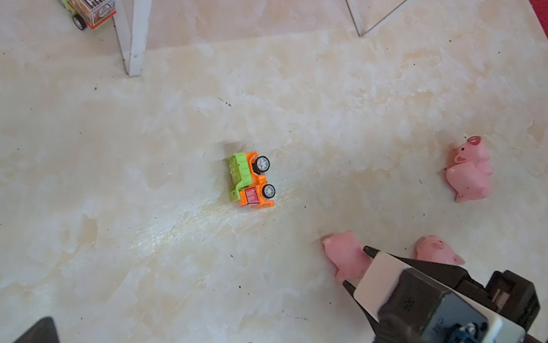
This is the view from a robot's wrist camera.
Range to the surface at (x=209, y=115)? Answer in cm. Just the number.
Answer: 29.8
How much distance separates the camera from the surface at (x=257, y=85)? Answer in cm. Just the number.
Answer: 32.9
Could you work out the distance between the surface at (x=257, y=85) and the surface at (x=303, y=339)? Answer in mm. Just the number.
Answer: 222
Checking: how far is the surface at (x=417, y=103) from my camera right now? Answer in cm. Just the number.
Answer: 43.2
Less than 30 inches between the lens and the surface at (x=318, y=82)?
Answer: Yes.
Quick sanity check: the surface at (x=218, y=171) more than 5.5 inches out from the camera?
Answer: Yes.
